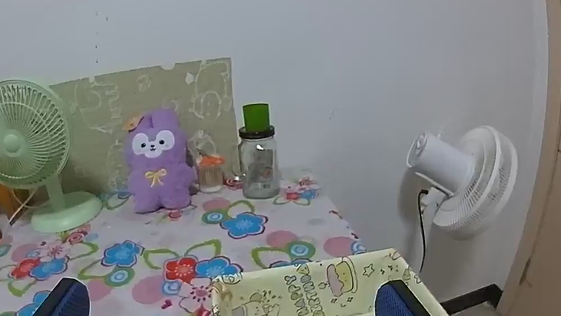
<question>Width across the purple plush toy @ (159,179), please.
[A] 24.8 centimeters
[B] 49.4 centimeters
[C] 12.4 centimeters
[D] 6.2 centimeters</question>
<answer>C</answer>
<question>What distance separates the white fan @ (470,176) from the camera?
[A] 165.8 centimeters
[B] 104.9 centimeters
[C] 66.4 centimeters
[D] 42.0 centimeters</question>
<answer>C</answer>
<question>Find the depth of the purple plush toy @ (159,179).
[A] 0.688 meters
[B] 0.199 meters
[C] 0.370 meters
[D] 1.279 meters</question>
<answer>A</answer>
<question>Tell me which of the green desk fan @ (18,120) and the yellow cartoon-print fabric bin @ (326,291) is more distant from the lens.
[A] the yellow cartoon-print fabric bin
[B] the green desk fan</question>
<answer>B</answer>
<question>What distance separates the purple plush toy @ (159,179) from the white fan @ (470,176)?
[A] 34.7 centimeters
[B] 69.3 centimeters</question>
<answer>B</answer>
